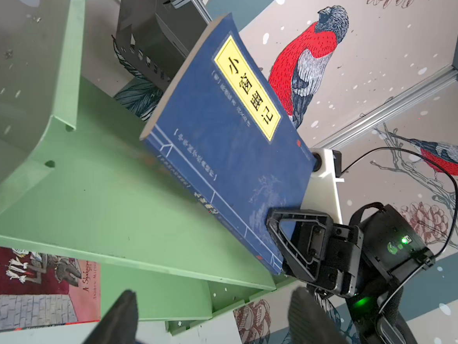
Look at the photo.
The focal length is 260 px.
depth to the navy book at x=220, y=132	20.4 cm.
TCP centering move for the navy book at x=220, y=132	Right by 0.6 cm, then up by 0.7 cm.
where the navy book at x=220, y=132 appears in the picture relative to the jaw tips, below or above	Above.
